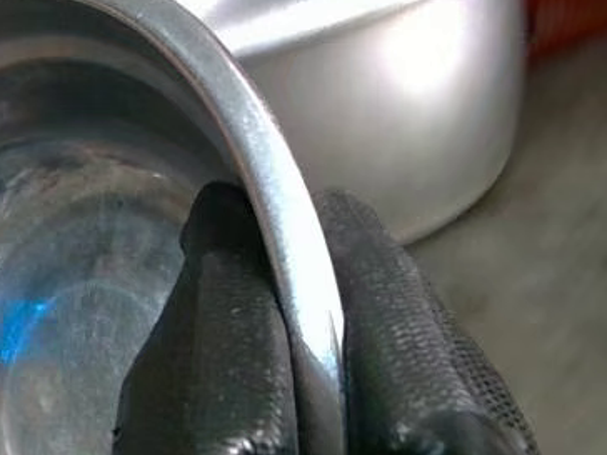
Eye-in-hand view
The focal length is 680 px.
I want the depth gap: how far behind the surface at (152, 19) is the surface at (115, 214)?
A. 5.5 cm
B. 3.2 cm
A
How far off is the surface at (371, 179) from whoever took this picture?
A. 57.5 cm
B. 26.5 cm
B
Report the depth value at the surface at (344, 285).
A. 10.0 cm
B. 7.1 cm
B
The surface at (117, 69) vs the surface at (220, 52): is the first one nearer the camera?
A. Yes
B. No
B
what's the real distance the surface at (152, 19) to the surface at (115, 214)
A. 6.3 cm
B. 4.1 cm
A
